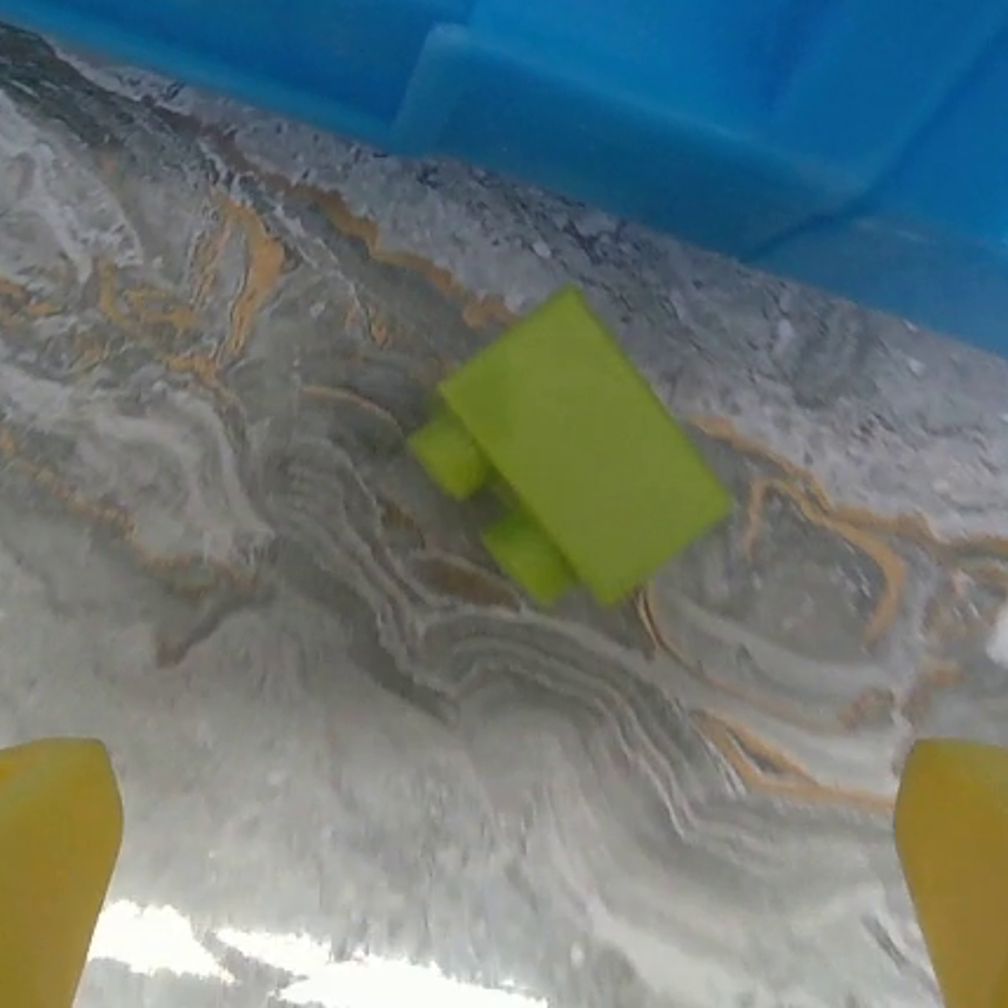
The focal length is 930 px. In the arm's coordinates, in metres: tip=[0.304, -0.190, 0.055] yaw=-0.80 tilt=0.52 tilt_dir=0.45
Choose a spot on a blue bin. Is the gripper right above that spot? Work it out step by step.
Blue bin: pixel (670, 69)
Going straight down, the gripper lands at: (458, 704)
Error right in the image ~ 0.011 m
Error up in the image ~ 0.066 m
Image right, in the arm's axes = (cos(yaw), sin(yaw)) = (cos(-0.80), sin(-0.80)) = (0.697, -0.717)
Image up, in the arm's axes = (-sin(yaw), cos(yaw)) = (0.717, 0.697)
Move = error right * image right + error up * image up = 0.011 * (0.697, -0.717) + 0.066 * (0.717, 0.697) = (0.055, 0.038) m
Goal = tip + move = (0.304, -0.190) + (0.055, 0.038) = (0.359, -0.152) m
Length of the move = sqrt(0.055**2 + 0.038**2) = 0.067 m
Lined up (within 0.02 m)? 0.067 >= 0.02, so no
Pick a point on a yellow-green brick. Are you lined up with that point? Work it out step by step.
Yellow-green brick: pixel (565, 449)
Going straight down, the gripper lands at: (458, 704)
Error right in the image ~ 0.008 m
Error up in the image ~ 0.035 m
Image right, in the arm's axes = (cos(yaw), sin(yaw)) = (cos(-0.80), sin(-0.80)) = (0.697, -0.717)
Image up, in the arm's axes = (-sin(yaw), cos(yaw)) = (0.717, 0.697)
Move = error right * image right + error up * image up = 0.008 * (0.697, -0.717) + 0.035 * (0.717, 0.697) = (0.031, 0.019) m
Goal = tip + move = (0.304, -0.190) + (0.031, 0.019) = (0.335, -0.171) m
Length of the move = sqrt(0.031**2 + 0.019**2) = 0.036 m
Lined up (within 0.02 m)? 0.036 >= 0.02, so no
